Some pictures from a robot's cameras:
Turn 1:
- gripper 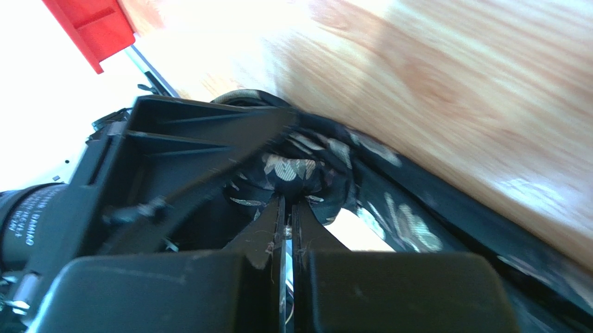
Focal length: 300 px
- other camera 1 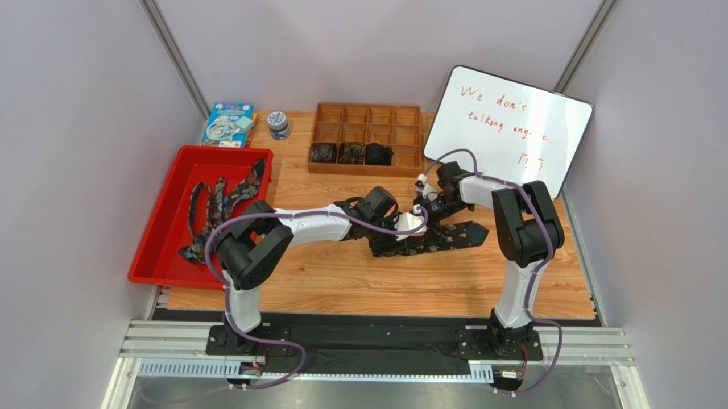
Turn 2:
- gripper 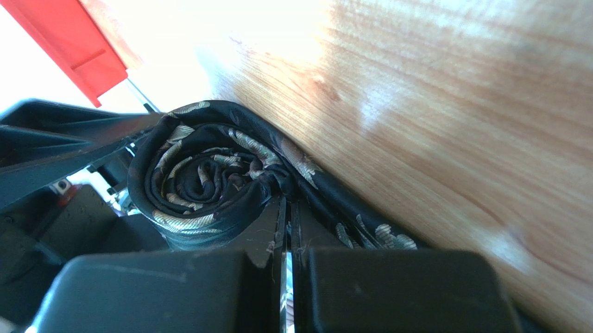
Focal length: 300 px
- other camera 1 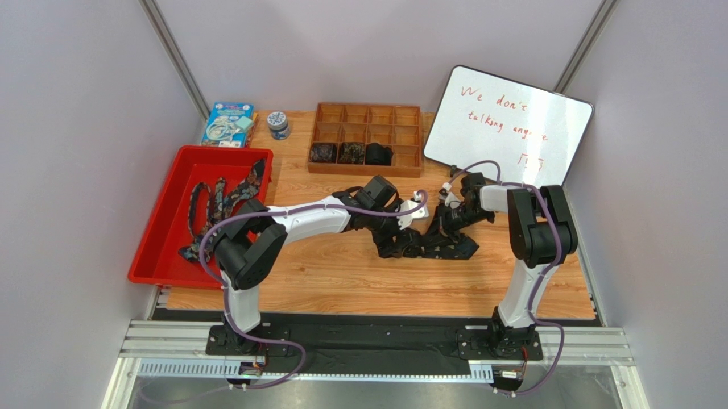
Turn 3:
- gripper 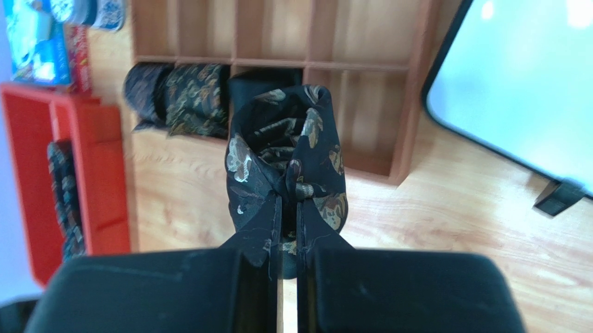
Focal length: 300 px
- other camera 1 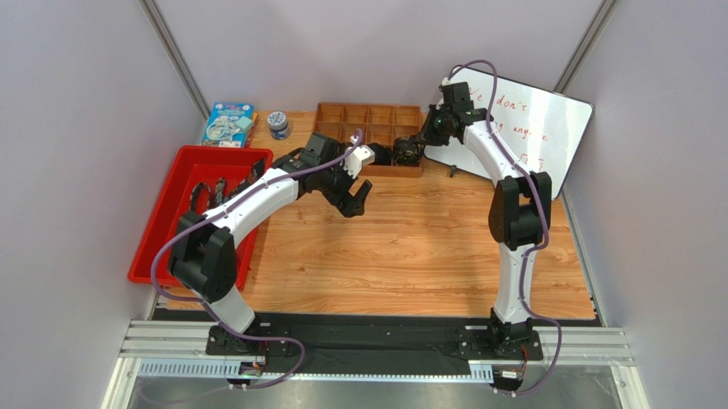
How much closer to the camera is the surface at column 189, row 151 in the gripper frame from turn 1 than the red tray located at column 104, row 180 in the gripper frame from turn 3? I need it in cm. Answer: 35.4 centimetres
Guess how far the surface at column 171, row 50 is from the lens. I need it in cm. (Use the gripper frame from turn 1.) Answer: 32.4 centimetres
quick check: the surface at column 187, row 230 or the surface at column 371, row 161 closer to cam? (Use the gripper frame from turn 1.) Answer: the surface at column 371, row 161
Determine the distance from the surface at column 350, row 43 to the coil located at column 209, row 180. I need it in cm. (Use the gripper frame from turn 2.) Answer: 9.9 centimetres
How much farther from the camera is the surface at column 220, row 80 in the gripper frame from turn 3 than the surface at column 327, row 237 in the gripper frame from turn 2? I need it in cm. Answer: 19.7 centimetres
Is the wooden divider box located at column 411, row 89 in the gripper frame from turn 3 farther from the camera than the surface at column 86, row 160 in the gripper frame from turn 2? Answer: yes
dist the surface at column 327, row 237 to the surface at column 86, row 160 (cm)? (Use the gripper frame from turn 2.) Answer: 12.3 centimetres
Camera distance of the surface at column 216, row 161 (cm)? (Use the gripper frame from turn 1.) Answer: 13.7 centimetres
